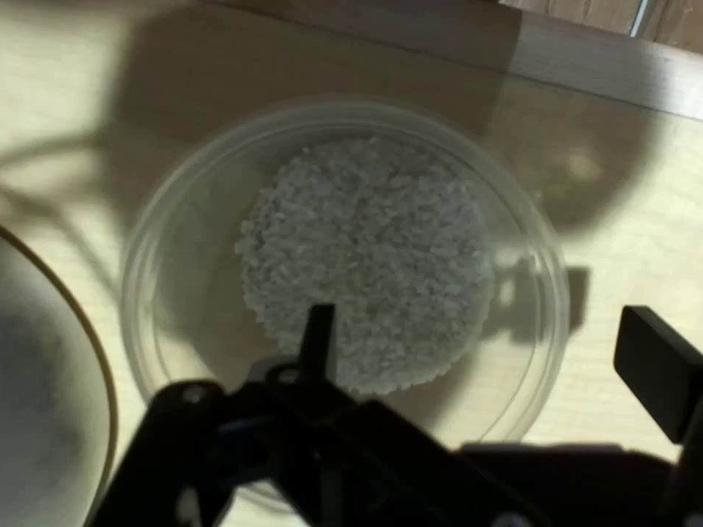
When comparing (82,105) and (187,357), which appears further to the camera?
(187,357)

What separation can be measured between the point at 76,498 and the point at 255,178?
143 mm

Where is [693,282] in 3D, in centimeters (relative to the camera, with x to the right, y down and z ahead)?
(15.4, 0.9, 23.6)

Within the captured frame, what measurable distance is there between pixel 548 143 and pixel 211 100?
13.5cm

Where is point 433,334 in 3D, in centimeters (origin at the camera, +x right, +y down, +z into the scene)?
(3.5, 3.0, 22.9)

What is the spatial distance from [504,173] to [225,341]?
14.1cm

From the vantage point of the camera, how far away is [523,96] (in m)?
0.210

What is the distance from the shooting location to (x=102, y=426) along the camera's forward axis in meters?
0.242

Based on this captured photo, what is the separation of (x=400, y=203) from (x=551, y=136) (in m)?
0.068

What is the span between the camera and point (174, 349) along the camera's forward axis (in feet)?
0.782

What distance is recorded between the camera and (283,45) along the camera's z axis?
20.5 cm

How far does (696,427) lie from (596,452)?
1.7 centimetres

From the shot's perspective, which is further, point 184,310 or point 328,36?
point 184,310

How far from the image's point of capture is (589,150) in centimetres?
21.7

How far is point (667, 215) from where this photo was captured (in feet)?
0.740

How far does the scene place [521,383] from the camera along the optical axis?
25.0 cm

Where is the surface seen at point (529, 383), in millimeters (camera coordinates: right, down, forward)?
(84, 56, 249)

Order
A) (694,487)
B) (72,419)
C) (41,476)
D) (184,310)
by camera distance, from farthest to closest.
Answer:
(184,310)
(72,419)
(41,476)
(694,487)

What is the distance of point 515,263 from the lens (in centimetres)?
22.4

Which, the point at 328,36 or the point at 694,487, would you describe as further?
the point at 328,36

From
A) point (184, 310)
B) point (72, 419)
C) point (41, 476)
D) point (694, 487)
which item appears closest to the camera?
point (694, 487)

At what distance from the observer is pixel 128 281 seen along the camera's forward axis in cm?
21.6
